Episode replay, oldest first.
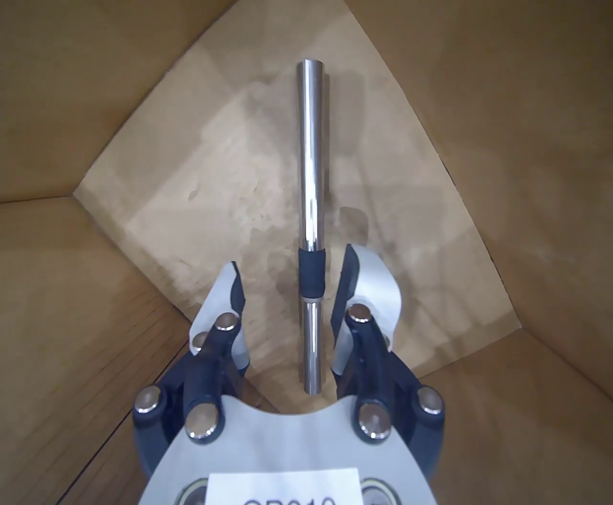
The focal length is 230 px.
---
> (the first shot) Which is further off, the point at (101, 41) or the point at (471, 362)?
point at (471, 362)
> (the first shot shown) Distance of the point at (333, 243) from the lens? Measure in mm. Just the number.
170
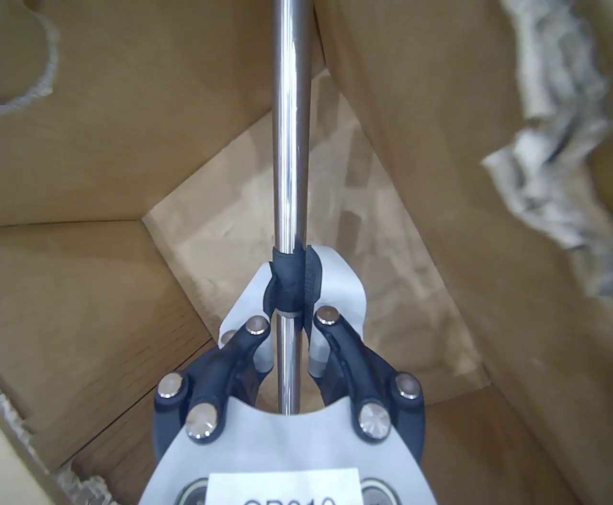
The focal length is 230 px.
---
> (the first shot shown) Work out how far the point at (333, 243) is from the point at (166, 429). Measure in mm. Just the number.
134
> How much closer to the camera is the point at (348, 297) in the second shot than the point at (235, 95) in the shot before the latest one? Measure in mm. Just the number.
48
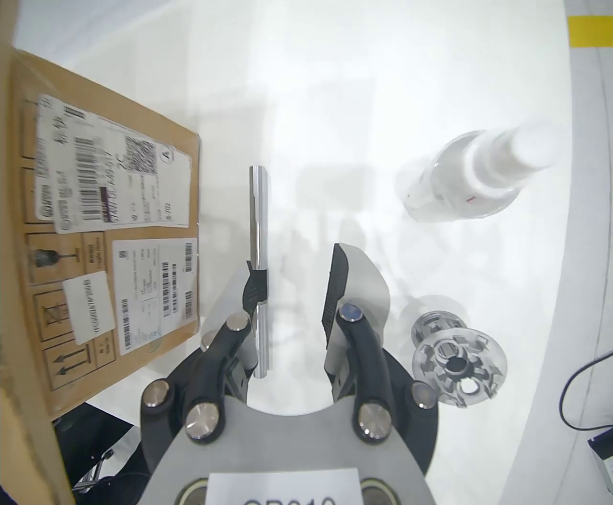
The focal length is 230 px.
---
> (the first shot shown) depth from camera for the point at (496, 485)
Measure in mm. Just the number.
111
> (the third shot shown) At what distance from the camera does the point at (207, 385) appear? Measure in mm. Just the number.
67
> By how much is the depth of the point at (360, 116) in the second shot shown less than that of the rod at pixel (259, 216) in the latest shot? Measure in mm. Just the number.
62
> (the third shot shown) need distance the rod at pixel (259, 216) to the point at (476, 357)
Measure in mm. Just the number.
200
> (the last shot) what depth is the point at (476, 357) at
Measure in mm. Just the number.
139
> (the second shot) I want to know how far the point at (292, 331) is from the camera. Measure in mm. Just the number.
132
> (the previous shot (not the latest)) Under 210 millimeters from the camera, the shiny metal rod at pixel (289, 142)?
yes
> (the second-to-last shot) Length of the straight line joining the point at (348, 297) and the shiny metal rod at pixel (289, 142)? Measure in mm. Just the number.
72
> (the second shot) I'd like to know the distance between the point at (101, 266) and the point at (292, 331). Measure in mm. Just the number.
168
